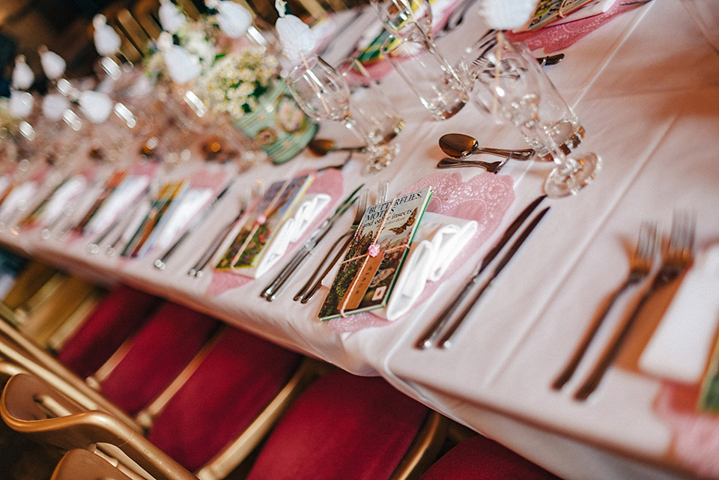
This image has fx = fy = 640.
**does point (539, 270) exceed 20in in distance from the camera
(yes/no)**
Yes

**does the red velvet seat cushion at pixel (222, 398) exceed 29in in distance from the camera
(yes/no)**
Yes

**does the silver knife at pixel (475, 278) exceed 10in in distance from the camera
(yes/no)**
Yes

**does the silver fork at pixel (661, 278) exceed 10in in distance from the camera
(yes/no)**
Yes

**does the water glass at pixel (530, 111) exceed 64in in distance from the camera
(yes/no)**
No

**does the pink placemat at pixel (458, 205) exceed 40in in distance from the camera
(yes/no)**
No

